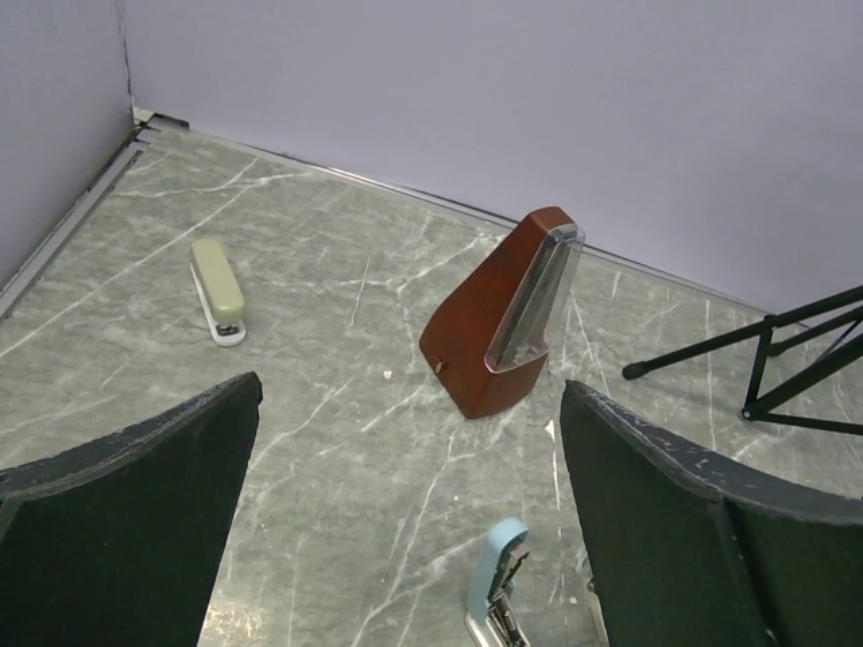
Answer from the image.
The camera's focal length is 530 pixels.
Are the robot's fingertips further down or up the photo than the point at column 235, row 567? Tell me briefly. The robot's fingertips are further up in the photo.
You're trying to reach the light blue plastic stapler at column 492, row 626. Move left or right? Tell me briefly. Right, no doubt.
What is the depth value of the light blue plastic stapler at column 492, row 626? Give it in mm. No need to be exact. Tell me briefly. Roughly 404 millimetres from the viewpoint.
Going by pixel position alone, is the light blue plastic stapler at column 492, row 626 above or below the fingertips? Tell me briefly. The light blue plastic stapler at column 492, row 626 appears below the fingertips in the photo.
